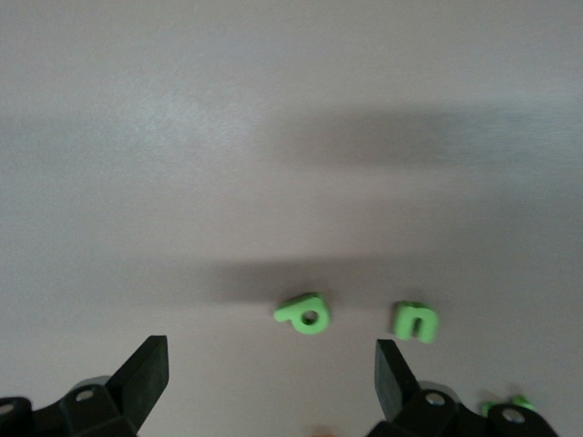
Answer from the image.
The distance from the camera to the spot at <464, 22> is 19 centimeters.
The distance from the camera to the spot at <394, 314> is 23 centimeters.
The distance from the camera to the spot at <259, 260> is 23 centimeters.
The distance from the camera to the spot at <463, 94> is 20 centimeters.
The distance from the camera to the spot at <423, 15> is 19 centimeters.
The distance from the camera to the spot at <552, 145> is 20 centimeters.
From the lens, the spot at <57, 96> is about 21 centimeters away.
